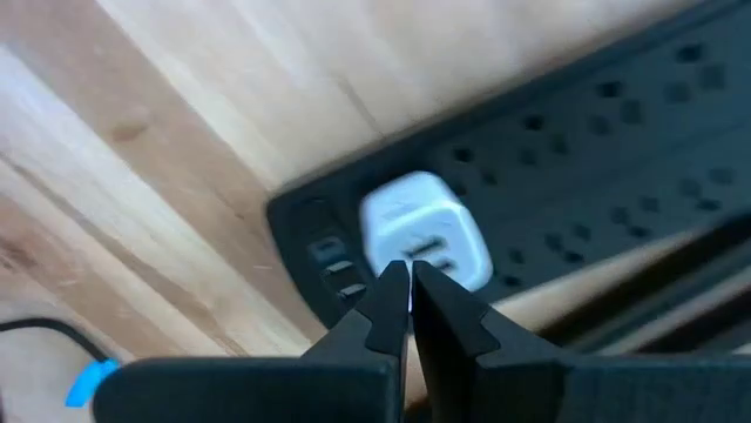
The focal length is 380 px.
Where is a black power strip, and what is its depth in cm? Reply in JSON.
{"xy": [590, 165], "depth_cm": 15.9}
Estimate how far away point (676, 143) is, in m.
0.16
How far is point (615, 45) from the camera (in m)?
0.16
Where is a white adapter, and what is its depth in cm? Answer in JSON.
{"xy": [415, 217], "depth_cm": 14.2}
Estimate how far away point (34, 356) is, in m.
0.22
